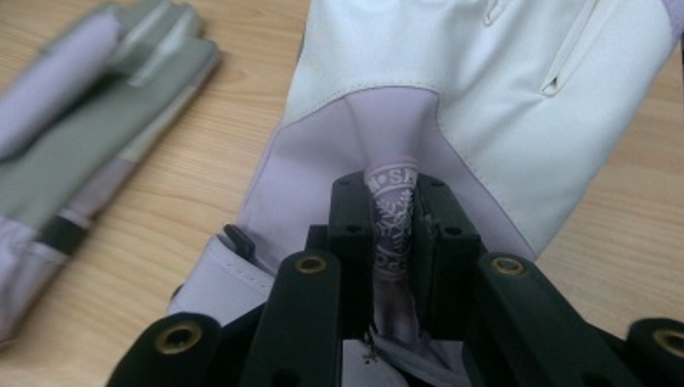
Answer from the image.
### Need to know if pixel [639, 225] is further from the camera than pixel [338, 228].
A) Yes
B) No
A) Yes

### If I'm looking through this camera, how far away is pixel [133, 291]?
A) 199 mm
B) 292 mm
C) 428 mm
A) 199 mm

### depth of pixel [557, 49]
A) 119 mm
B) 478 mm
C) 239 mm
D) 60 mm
A) 119 mm

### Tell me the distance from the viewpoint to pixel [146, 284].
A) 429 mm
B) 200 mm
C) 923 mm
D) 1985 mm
B) 200 mm

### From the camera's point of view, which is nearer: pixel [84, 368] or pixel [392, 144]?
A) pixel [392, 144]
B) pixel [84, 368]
A) pixel [392, 144]

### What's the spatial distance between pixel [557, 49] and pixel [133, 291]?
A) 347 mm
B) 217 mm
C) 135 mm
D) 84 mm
B) 217 mm

